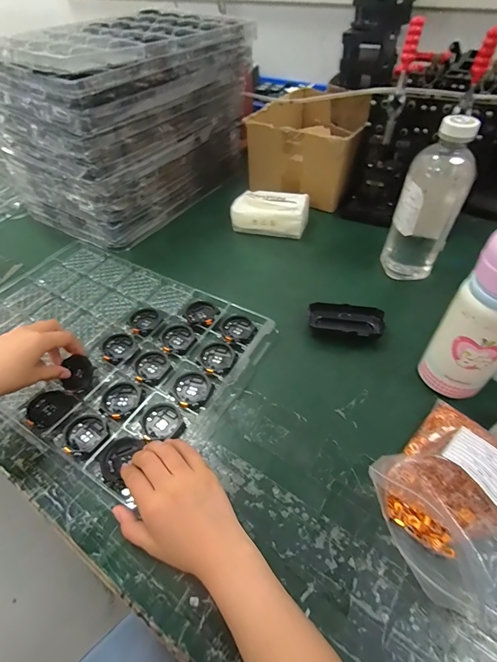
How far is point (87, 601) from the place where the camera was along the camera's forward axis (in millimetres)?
910

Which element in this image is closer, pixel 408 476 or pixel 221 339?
pixel 408 476

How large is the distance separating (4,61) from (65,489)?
2.089 ft

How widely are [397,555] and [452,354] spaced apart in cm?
21.7

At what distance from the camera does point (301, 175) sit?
2.290ft

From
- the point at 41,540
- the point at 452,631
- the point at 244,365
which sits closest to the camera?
the point at 452,631

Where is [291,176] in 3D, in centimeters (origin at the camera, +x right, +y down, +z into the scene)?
(9.0, -32.3, 70.5)

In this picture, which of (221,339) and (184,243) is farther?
(184,243)

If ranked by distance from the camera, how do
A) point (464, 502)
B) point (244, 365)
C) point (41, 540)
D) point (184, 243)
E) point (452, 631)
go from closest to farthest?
point (452, 631) → point (464, 502) → point (244, 365) → point (184, 243) → point (41, 540)

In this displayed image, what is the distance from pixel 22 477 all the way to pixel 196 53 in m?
0.717

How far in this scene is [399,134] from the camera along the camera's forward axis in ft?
2.030

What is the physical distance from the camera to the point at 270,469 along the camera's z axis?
0.380 metres

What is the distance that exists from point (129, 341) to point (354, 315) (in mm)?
340

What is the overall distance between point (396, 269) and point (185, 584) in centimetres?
54.4

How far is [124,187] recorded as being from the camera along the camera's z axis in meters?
0.605

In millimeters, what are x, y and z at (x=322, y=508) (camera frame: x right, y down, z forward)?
(77, 186, 353)

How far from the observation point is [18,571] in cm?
97.2

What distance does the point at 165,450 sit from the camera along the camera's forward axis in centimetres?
34.4

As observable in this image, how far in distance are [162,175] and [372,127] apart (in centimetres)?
41.4

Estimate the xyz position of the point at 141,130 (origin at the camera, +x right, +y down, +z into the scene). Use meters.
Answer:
(-0.185, -0.347, 0.584)

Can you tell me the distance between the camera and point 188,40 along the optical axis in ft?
1.901

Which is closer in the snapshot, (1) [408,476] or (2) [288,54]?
(1) [408,476]

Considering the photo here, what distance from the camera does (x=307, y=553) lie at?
0.327m
